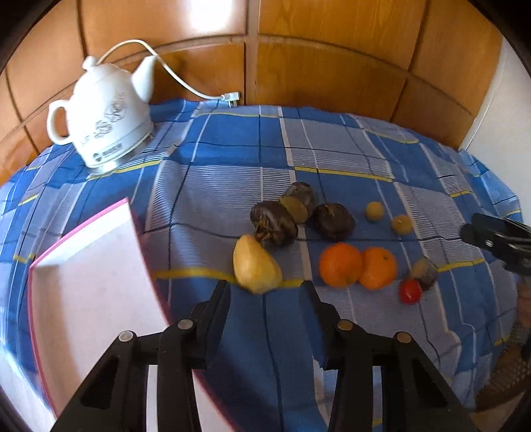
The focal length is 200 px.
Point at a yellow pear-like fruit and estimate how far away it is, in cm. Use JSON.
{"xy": [257, 265], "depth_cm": 15.9}
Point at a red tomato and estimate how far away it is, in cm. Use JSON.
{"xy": [410, 292], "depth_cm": 16.0}
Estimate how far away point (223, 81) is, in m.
0.346
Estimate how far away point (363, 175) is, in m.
0.275
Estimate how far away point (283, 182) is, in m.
0.250
